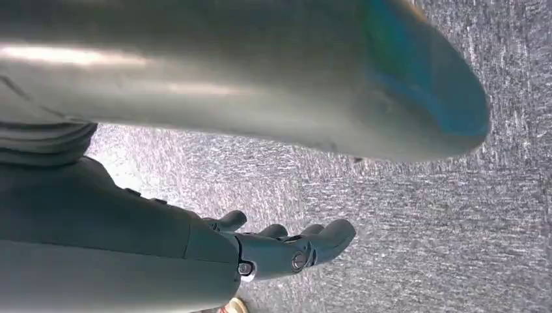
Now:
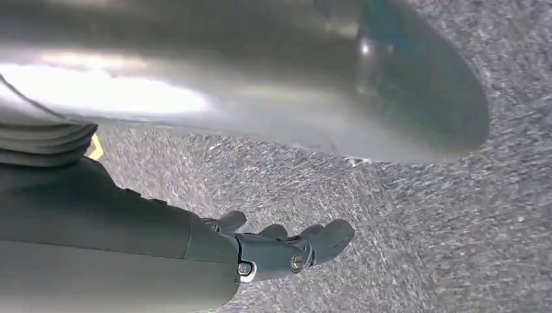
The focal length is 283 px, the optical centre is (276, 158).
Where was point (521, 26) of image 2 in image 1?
out of view
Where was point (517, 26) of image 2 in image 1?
out of view
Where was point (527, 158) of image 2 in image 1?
out of view
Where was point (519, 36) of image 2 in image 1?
out of view
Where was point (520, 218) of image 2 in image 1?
out of view
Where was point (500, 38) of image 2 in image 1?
out of view
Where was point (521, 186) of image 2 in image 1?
out of view
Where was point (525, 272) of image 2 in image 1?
out of view
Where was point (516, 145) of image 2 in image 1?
out of view
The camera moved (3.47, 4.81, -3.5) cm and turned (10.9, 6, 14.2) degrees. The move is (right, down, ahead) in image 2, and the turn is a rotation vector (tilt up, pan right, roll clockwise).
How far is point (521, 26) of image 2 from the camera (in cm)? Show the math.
In image 1: out of view, so can't triangulate
Depth ≈ 48.7 cm
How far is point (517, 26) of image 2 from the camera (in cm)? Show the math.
In image 1: out of view, so can't triangulate
Depth ≈ 48.8 cm
